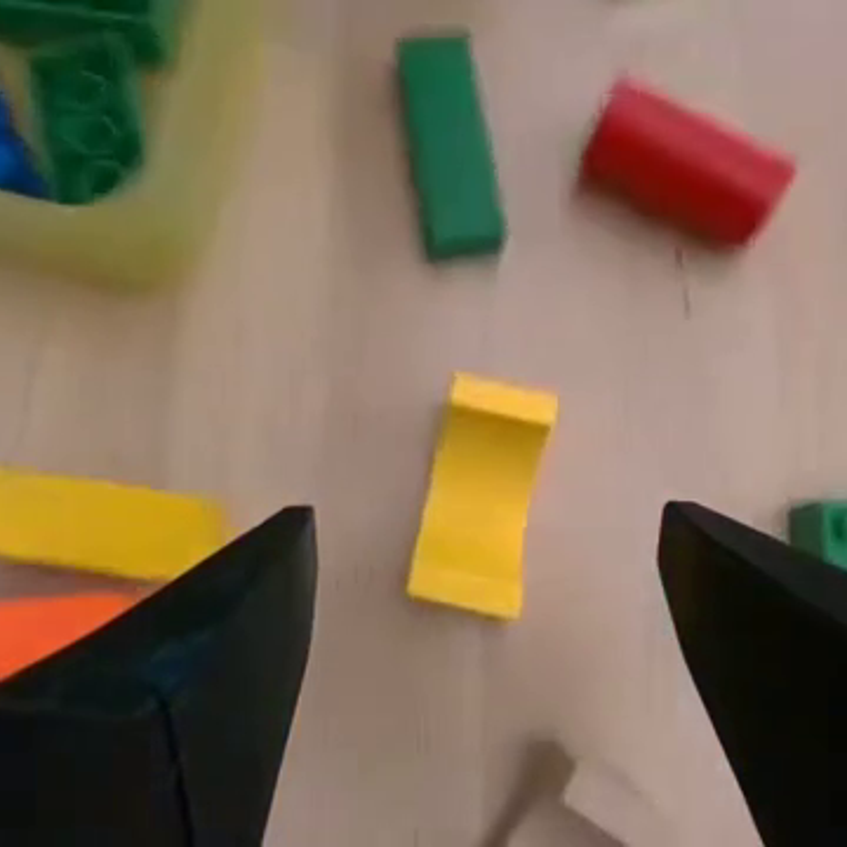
Hey, how wide's the yellow arched block seen at 499,415 in cm?
=> Roughly 2.8 centimeters.
how long the yellow arched block seen at 499,415 in real life
Give it in cm.
=> 6.0 centimeters or so.
how far is it the yellow arched block seen at 499,415 to the green block seen at 464,227
Give it in cm.
=> Just about 6.6 centimeters.
